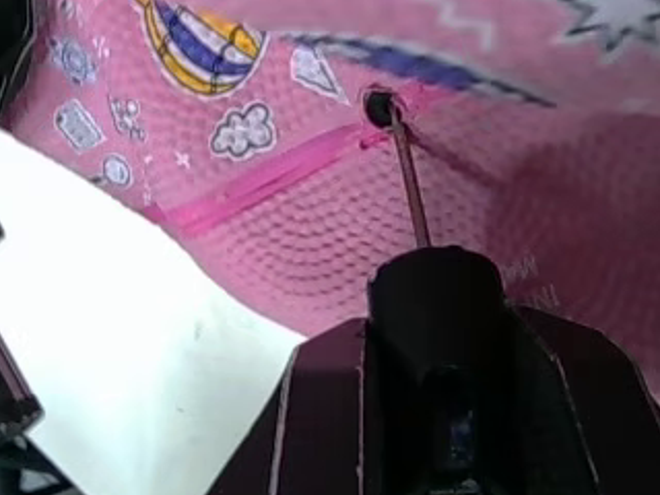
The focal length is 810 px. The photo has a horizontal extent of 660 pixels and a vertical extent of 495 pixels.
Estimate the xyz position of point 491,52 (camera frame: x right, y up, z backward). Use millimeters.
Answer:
(13, 15, -64)

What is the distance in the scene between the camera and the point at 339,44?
0.227 feet

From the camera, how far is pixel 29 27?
0.15 metres

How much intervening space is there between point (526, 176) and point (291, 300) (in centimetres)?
5.2

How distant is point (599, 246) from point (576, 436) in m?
0.04

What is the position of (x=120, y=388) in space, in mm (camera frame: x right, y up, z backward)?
(-97, -66, -380)

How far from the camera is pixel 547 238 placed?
0.356ft

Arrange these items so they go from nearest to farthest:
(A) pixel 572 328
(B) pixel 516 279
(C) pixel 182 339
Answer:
(A) pixel 572 328 < (B) pixel 516 279 < (C) pixel 182 339

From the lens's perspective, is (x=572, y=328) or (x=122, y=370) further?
(x=122, y=370)

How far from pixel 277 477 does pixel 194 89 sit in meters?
0.09

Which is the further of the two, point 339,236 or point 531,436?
point 339,236

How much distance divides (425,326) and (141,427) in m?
0.30

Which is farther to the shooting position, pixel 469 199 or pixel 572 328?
pixel 469 199

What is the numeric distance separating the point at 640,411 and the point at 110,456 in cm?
36.3

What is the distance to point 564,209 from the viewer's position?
10.7 centimetres

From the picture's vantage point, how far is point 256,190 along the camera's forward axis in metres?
0.14

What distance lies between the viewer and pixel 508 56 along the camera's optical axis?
0.210 feet

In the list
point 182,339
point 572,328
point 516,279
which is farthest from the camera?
point 182,339

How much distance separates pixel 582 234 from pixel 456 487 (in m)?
0.04

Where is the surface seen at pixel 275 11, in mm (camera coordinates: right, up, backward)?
(-4, 19, -67)

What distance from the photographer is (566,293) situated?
108 millimetres

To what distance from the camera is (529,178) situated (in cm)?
10.9

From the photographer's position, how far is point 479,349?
8.7 centimetres
